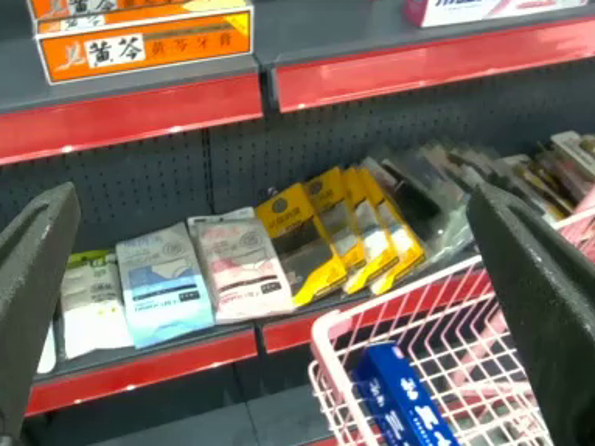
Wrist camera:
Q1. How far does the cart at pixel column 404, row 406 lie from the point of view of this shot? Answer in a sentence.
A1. In this image, the depth of the cart at pixel column 404, row 406 is roughly 508 millimeters.

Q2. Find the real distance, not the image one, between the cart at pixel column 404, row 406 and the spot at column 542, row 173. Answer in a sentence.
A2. The spot at column 542, row 173 lies at a distance from the cart at pixel column 404, row 406 of about 753 millimeters.

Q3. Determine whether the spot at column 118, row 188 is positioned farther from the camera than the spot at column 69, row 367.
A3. Yes

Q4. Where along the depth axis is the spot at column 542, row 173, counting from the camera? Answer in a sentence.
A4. The z-distance from the camera to the spot at column 542, row 173 is 1094 millimeters.

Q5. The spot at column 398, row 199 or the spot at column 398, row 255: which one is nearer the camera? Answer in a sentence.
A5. Looking at the spot at column 398, row 199 and the spot at column 398, row 255, the camera sits closer to the spot at column 398, row 255.

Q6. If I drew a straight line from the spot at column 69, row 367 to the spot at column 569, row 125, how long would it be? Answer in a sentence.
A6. The segment joining the spot at column 69, row 367 and the spot at column 569, row 125 has a length of 1135 millimeters.

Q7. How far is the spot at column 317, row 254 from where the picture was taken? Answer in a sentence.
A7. The spot at column 317, row 254 is at a depth of 837 millimeters.

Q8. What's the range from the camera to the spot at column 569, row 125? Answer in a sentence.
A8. In this image, the depth of the spot at column 569, row 125 is roughly 1209 millimeters.

